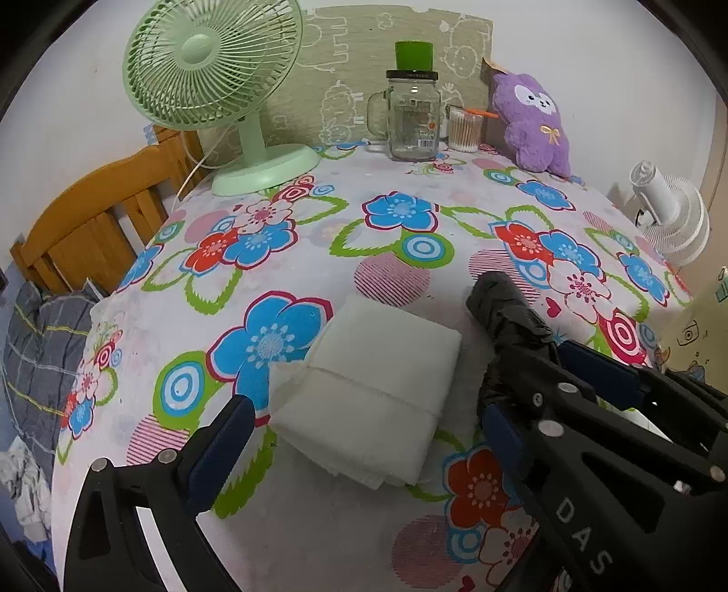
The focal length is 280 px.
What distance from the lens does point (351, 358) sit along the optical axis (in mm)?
124

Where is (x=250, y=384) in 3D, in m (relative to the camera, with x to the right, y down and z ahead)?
(-0.066, 0.038, 0.148)

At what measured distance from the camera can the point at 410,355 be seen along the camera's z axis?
0.417ft

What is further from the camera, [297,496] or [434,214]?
[434,214]

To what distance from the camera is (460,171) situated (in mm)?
329

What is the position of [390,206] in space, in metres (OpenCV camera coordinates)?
(0.024, -0.112, 0.264)

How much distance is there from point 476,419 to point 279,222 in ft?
0.80

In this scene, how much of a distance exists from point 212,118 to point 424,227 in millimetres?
268

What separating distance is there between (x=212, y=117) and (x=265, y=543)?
376mm

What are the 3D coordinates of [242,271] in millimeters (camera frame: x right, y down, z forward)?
(-102, -39, 213)

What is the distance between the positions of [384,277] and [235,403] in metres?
0.13

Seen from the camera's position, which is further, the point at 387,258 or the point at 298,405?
the point at 387,258

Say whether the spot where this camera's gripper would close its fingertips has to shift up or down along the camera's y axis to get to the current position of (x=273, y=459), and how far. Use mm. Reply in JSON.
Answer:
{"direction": "down", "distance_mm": 35}

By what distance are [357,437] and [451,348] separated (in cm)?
6.1

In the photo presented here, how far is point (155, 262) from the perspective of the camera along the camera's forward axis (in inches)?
9.43

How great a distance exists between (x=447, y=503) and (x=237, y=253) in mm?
246

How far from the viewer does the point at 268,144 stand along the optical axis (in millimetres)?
427

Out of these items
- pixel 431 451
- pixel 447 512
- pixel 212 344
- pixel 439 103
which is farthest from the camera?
pixel 439 103

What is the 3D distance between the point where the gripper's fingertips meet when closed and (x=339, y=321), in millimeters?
38

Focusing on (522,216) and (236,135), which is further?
(236,135)

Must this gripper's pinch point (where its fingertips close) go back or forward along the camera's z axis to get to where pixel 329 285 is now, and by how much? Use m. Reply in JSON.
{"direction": "forward", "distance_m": 0.064}

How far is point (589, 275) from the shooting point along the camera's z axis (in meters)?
0.19

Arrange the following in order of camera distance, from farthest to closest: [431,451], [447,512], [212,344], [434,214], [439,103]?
1. [439,103]
2. [434,214]
3. [212,344]
4. [431,451]
5. [447,512]

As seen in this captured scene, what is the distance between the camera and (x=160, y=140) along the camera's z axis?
326 mm

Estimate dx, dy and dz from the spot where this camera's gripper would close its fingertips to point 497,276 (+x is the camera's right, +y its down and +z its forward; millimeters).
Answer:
(74, -58, 14)

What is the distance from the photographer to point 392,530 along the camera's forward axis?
0.10 m

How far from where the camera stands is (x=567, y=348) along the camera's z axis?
11.6 cm
